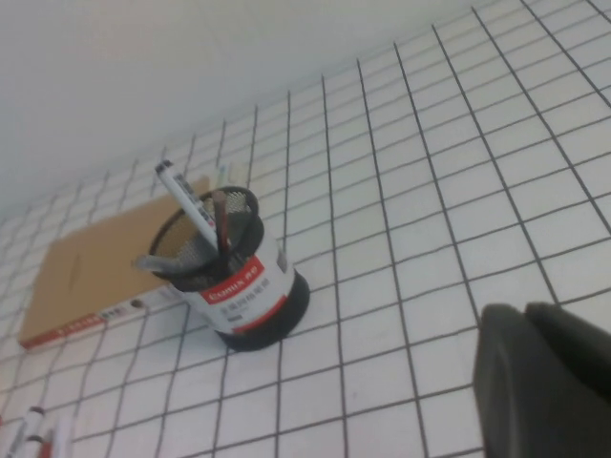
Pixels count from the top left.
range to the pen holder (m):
0.40
